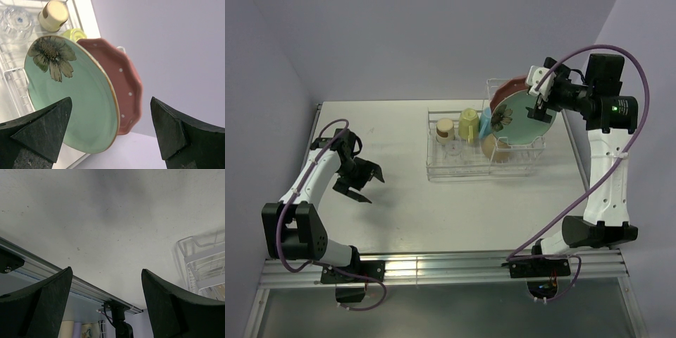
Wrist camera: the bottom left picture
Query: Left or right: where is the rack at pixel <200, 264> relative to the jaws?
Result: Right.
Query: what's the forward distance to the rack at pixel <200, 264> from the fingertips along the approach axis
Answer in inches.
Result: ~6.2 in.
